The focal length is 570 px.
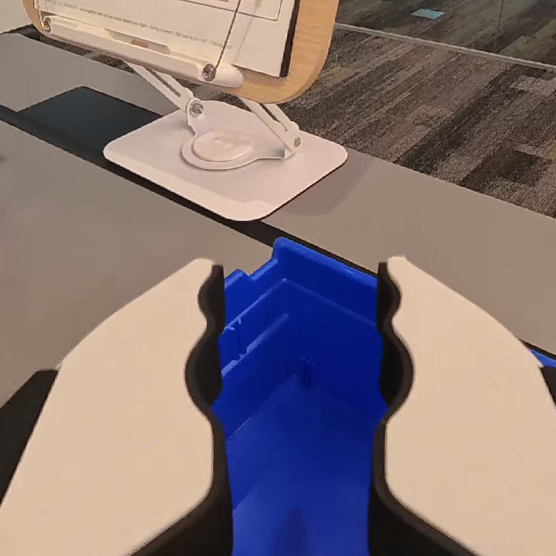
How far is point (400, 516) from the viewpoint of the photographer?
0.07 m

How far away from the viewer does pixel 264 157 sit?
58.9cm

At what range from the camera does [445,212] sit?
514 mm

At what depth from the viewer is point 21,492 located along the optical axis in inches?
2.92

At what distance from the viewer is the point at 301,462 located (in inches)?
13.05

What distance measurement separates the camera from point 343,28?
3095 mm

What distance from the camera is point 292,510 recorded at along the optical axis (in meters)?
0.31

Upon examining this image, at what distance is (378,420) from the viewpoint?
1.138 feet

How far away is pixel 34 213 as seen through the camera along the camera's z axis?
1.795 ft
